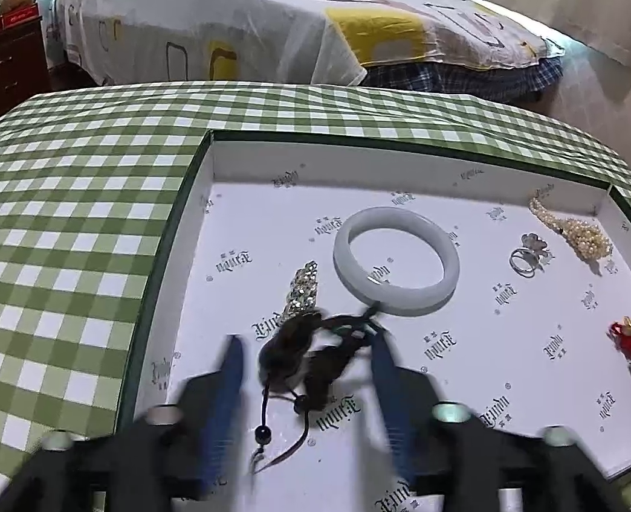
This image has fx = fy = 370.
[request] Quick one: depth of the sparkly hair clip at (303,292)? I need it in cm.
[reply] approximately 16.9 cm
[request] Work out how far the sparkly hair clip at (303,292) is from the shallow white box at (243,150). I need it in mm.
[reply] approximately 104 mm
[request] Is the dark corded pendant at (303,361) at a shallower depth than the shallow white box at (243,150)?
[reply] yes
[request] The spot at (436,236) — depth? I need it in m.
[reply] approximately 0.205 m
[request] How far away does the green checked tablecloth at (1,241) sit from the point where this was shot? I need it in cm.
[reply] approximately 17.4 cm
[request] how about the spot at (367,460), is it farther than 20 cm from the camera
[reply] no
